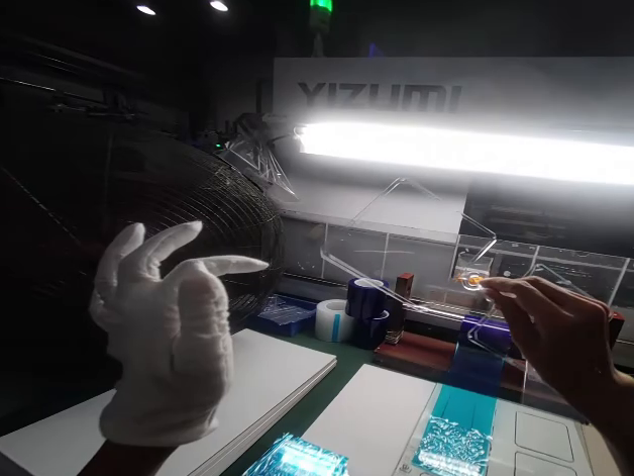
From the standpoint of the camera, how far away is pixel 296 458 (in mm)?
525

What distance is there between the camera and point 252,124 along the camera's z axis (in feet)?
3.294

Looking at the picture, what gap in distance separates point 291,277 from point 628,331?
3.466 ft

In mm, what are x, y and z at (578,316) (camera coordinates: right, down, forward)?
(157, 64, 153)

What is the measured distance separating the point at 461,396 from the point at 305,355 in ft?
1.447

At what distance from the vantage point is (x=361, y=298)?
3.082 ft

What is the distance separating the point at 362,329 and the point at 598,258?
730 millimetres

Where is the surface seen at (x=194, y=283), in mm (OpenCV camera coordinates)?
(-57, 30, 180)

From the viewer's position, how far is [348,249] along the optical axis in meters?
1.044

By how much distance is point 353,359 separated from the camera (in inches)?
33.49

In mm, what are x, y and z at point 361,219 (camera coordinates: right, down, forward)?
(138, -78, 989)

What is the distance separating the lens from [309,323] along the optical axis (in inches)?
42.18

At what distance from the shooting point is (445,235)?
2.806 feet

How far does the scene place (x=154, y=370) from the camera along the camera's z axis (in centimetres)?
18.5

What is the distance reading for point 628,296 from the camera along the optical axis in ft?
2.036

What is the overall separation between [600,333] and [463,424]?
0.663m
